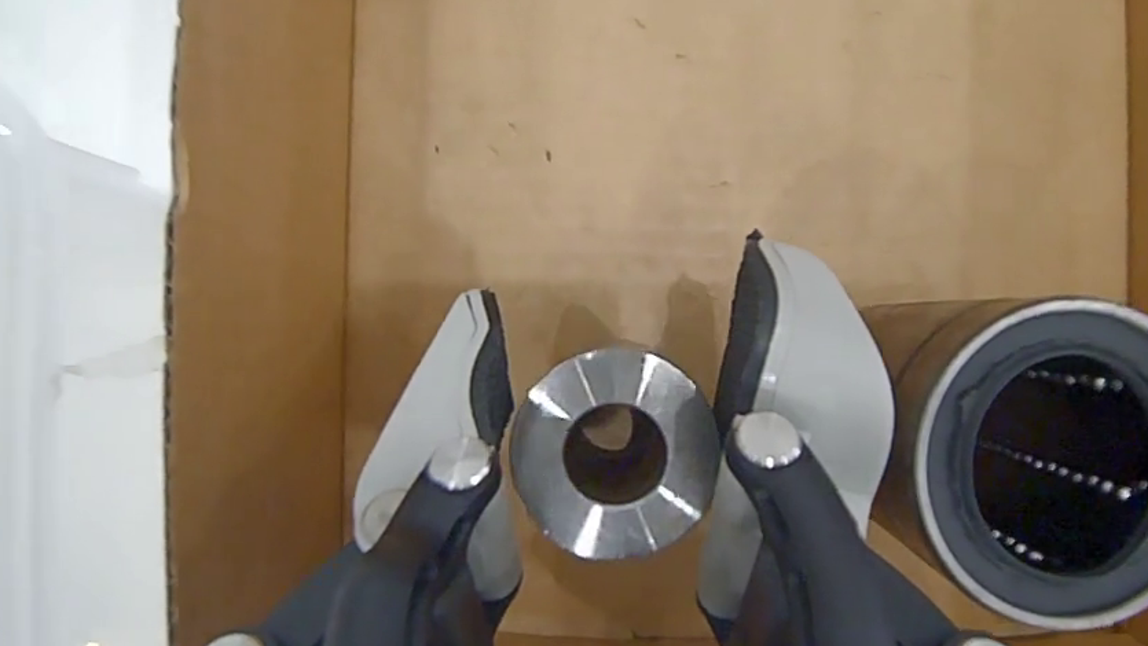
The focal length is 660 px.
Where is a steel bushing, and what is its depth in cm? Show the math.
Location: (663, 407)
Edge pixels: (562, 363), (667, 547)
Size in pixels = sqrt((667 - 562)**2 + (547 - 363)**2) = 212 px
Actual size ~ 3.7 cm
Depth = focal length * actual size / size in pixels = 660 * 3.7 / 212 = 11.5 cm
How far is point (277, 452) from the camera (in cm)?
13.1
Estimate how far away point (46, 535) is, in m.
0.17
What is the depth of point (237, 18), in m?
0.12
